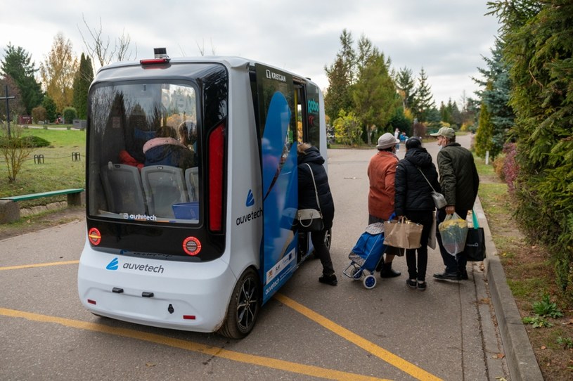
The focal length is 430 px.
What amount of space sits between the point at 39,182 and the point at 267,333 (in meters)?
10.5

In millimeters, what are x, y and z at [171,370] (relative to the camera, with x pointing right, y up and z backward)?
(-950, -1480, -3564)

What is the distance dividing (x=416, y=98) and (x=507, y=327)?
72040 millimetres

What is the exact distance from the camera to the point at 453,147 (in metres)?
5.47

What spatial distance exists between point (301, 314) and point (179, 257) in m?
1.61

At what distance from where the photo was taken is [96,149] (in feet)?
13.0

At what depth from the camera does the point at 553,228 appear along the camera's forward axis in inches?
177

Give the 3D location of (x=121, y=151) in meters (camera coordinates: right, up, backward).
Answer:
(-1.48, 0.35, -3.90)

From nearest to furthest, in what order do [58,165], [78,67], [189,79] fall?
[189,79] < [58,165] < [78,67]

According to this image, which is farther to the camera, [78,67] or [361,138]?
[78,67]

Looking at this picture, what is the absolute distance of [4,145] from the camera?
11.2 meters

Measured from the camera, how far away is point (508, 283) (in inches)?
198

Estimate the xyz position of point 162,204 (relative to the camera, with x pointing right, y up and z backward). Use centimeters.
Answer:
(-110, -12, -382)

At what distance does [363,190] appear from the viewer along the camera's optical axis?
44.6ft

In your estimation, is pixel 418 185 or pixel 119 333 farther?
pixel 418 185

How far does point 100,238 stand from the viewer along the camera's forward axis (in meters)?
4.05

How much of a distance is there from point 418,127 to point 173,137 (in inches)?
2111

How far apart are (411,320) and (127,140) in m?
3.33

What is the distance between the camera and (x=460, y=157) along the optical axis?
212 inches

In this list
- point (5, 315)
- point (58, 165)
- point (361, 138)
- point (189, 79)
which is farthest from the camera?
point (361, 138)

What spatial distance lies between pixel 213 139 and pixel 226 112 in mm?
264

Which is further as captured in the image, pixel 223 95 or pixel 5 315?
pixel 5 315

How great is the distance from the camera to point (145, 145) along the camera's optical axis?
380cm
